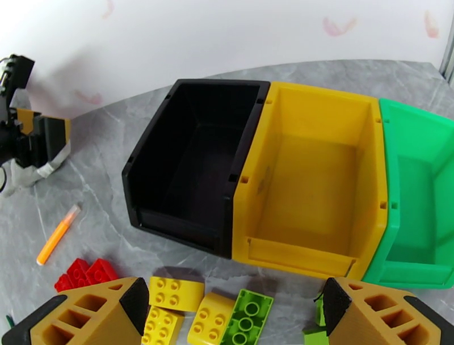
To have a horizontal scan of the image reach the green lego located at (247,318) before the marker located at (57,236), should it begin at the right or left edge? -> Right.
Sorting the green lego located at (247,318) and the marker located at (57,236) by pixel x in descending order, which comes first, the green lego located at (247,318) or the marker located at (57,236)? -> The green lego.
A rangefinder aimed at the green lego located at (247,318) accidentally measured the marker located at (57,236) instead. Is the resulting reading for the green lego located at (247,318) too high or too low? -> Too high.
